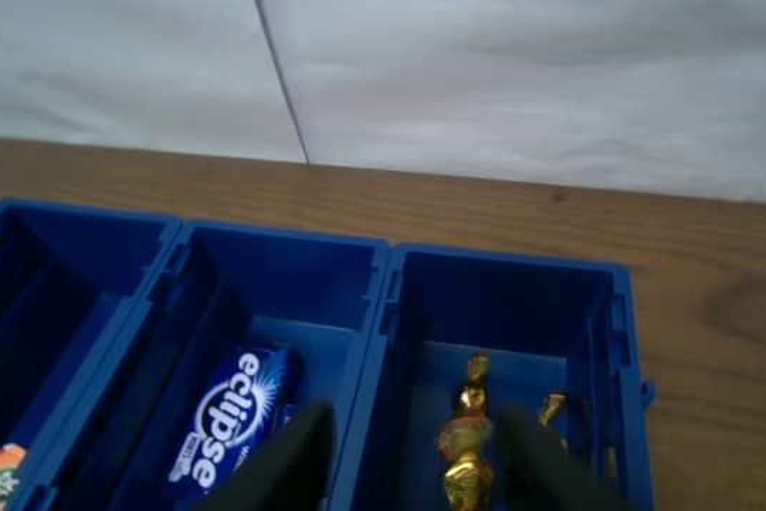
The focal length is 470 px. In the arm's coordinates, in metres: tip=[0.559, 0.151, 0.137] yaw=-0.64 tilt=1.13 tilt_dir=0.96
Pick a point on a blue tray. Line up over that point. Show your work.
Blue tray: pixel (538, 310)
Spot straight below the gripper: (436, 508)
Offset right in the image ≈ 0.049 m
Offset up in the image ≈ 0.079 m
Image right, in the arm's axes = (cos(yaw), sin(yaw)) = (cos(-0.64), sin(-0.64)) = (0.802, -0.597)
Image up, in the arm's axes = (-sin(yaw), cos(yaw)) = (0.597, 0.802)
Move = offset right * image right + offset up * image up = 0.049 * (0.802, -0.597) + 0.079 * (0.597, 0.802) = (0.086, 0.034) m
New position = tip + move = (0.559, 0.151) + (0.086, 0.034) = (0.645, 0.185) m
Length of the move = sqrt(0.086^2 + 0.034^2) = 0.092 m
Lined up before moving (within 0.02 m)? 0.092 >= 0.02, so no
